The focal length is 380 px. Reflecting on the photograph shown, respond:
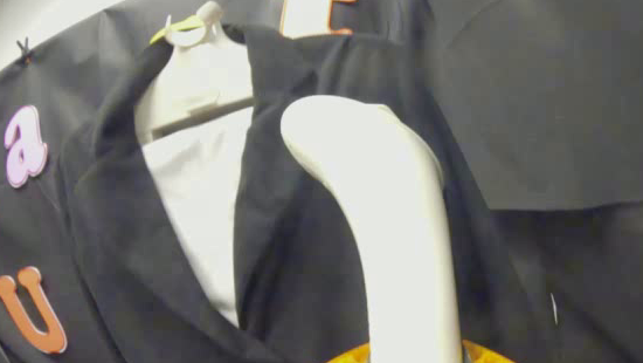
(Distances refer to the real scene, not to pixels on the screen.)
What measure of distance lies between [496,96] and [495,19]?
0.16 metres

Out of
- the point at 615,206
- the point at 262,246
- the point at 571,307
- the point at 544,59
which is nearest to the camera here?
the point at 262,246

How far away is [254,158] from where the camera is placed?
0.975ft

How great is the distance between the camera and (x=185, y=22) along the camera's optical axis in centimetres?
36.0

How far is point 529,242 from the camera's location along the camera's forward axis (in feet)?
2.12

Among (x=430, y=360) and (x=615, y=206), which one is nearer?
(x=430, y=360)

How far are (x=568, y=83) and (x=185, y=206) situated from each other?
1.594 ft

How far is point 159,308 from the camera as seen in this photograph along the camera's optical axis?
0.30m

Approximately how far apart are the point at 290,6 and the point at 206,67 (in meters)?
0.56

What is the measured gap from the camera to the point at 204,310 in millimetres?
283

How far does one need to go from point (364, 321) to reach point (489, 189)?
44.5cm

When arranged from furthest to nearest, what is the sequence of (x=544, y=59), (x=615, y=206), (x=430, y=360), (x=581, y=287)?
(x=581, y=287) > (x=544, y=59) > (x=615, y=206) > (x=430, y=360)

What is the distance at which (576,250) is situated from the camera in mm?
496

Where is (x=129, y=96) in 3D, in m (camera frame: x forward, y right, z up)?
(0.338, -0.203, 0.097)

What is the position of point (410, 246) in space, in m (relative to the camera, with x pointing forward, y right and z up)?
(0.115, 0.028, -0.024)

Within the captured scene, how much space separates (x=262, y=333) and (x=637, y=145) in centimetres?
46.3

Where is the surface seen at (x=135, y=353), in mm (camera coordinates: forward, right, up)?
(304, -202, -184)

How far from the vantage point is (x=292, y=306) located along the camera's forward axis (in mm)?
300

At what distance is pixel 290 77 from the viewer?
31.9cm

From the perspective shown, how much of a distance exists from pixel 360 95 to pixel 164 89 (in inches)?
7.99

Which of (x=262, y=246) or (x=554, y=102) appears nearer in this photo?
(x=262, y=246)

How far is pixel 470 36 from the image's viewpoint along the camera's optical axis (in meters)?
0.61

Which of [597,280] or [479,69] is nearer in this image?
[597,280]
